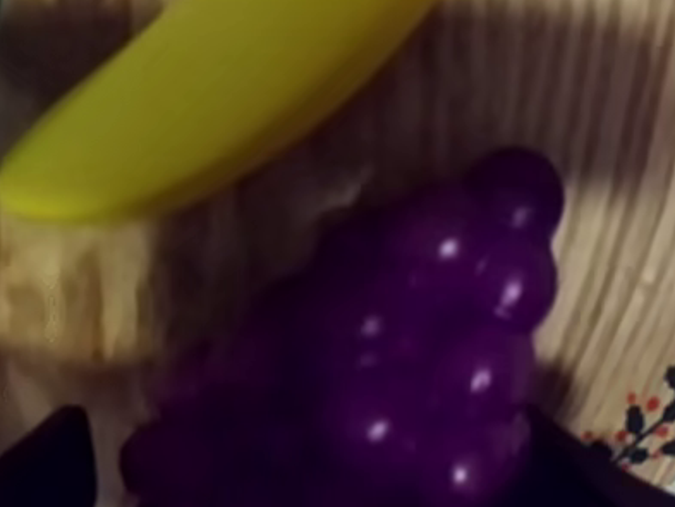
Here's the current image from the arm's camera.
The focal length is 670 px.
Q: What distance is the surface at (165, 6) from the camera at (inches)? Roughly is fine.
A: 5 in
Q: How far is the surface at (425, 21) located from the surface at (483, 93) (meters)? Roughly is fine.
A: 0.02 m
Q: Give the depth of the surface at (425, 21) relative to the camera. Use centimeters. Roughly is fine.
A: 12 cm
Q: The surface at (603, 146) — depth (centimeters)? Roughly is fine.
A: 13 cm
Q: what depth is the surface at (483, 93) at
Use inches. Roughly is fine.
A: 5 in
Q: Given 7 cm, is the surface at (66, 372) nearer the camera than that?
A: no
